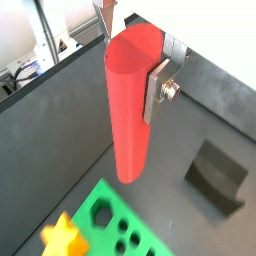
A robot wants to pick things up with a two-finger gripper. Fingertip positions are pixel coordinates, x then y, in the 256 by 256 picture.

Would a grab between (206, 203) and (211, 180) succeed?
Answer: Yes

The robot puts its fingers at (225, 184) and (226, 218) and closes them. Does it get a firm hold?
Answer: Yes

